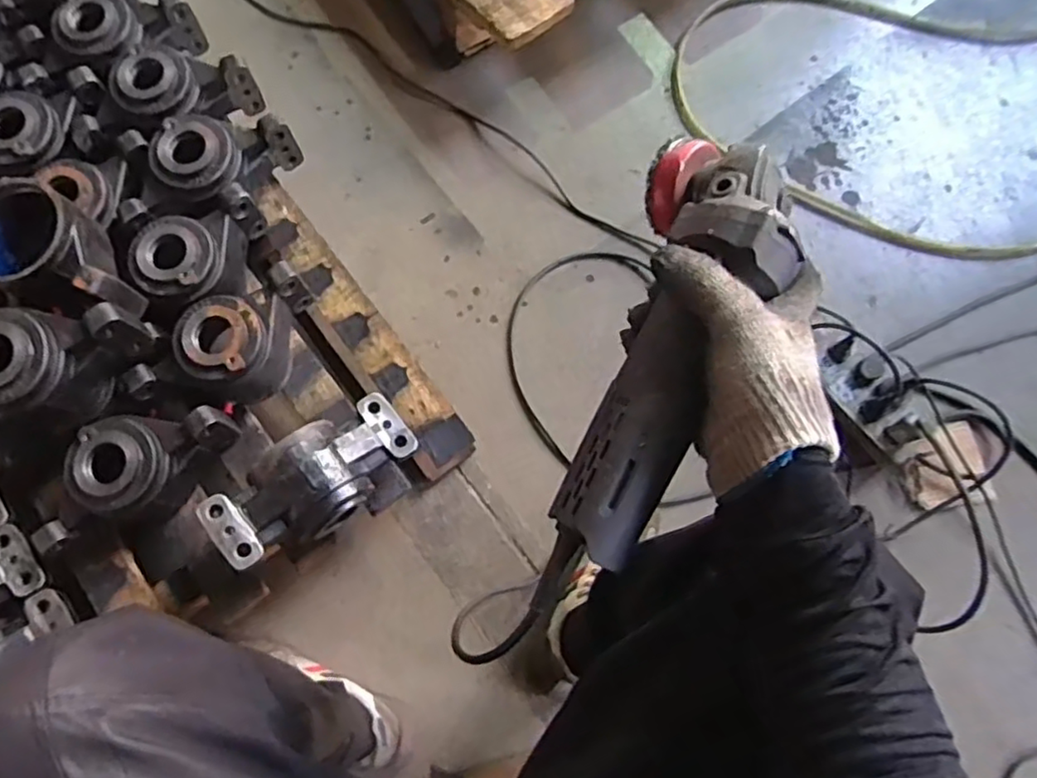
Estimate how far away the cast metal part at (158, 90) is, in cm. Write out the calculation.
Opposite edges: (78, 100), (248, 68)
Physical span ≈ 21.7 cm
Span in pixels = √((248 − 78)² + (100 − 68)²) = 173 px
Focal length ≈ 640 px
Distance = focal length × physical span / span in pixels = 640 × 21.7 / 173 = 80.3 cm
